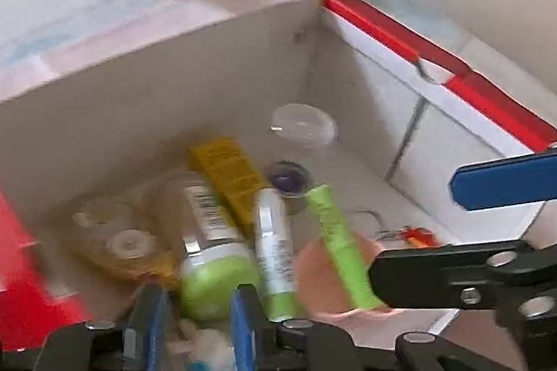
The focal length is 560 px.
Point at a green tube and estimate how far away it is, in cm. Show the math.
Pixel: (335, 231)
Edge pixels: (314, 186), (370, 308)
Size in pixels = √((370 - 314)² + (308 - 186)²) = 134 px
True size ≈ 8.0 cm
Distance = focal length · true size / size in pixels = 560 · 8.0 / 134 = 33.4 cm
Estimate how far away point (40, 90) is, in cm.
27.9
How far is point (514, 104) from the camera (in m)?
0.539
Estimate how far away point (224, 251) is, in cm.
29.1
